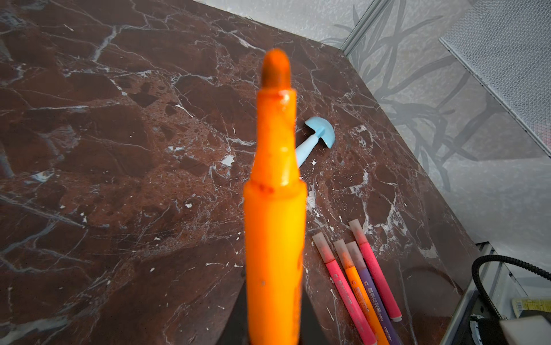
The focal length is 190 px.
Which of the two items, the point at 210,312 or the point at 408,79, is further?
the point at 408,79

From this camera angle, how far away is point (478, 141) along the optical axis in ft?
1.682

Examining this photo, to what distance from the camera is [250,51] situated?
421 mm

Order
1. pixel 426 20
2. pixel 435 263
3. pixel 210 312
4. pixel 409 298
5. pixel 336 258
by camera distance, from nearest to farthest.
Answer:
pixel 210 312 < pixel 336 258 < pixel 409 298 < pixel 435 263 < pixel 426 20

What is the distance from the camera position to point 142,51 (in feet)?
0.942

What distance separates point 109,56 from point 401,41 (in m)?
0.764

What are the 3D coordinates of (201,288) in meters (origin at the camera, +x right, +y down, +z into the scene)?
(-0.071, 0.106, 0.188)

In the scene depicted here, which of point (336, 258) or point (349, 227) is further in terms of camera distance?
point (349, 227)

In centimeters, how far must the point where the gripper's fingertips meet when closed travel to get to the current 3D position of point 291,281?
4.3

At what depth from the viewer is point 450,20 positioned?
1.717 ft

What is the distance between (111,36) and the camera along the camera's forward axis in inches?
10.79

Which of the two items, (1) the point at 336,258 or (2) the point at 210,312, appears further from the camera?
(1) the point at 336,258

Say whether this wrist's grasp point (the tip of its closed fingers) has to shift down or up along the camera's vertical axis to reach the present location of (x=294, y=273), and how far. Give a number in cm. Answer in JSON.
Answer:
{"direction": "up", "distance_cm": 2.3}

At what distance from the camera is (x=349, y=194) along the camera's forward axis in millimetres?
353

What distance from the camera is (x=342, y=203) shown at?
13.16 inches

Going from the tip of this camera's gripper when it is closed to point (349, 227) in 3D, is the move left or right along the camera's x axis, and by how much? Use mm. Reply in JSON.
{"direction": "right", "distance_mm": 122}

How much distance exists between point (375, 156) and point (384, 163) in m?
0.030

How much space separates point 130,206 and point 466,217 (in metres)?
0.787

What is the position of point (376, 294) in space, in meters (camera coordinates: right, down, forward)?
(0.138, 0.155, 0.261)

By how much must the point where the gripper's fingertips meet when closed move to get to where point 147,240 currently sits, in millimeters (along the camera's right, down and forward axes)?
(-121, 11, 92)

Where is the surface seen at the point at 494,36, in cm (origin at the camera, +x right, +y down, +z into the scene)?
(49.1, -28.3, 43.2)

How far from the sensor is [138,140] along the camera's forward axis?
8.85 inches

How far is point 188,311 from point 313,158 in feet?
0.890

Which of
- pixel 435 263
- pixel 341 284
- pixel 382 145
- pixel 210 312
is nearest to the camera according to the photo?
pixel 210 312

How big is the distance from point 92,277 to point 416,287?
0.430 meters

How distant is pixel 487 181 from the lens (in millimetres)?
510

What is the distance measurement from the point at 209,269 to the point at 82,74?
26.1cm
